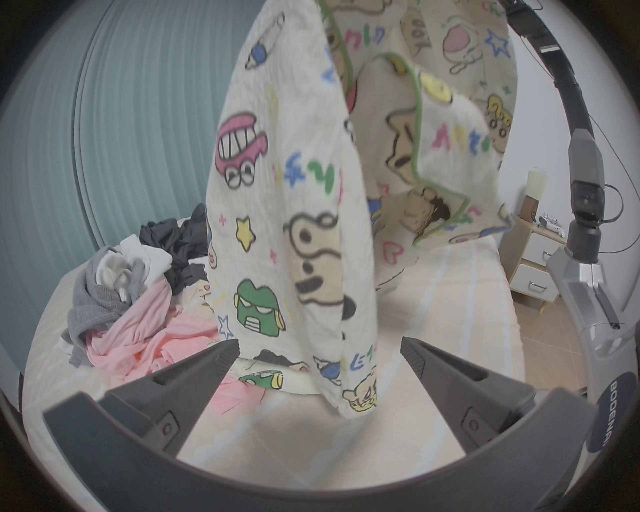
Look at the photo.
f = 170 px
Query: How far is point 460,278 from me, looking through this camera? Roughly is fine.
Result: 12 inches
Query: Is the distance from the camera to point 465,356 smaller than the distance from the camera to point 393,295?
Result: Yes
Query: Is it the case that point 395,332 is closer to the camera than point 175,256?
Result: Yes
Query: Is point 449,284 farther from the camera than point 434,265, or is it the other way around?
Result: Point 434,265
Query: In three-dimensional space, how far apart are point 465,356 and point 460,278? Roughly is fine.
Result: 8 inches
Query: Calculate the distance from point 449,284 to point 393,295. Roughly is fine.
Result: 5 inches
